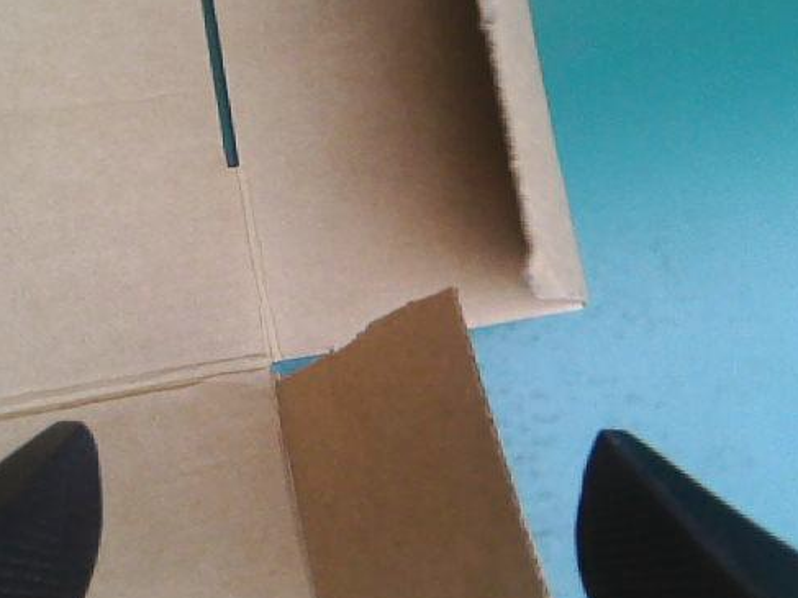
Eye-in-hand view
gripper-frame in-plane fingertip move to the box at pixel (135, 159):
left by 5.9 cm and up by 2.0 cm
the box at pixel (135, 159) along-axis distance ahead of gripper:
12.9 cm
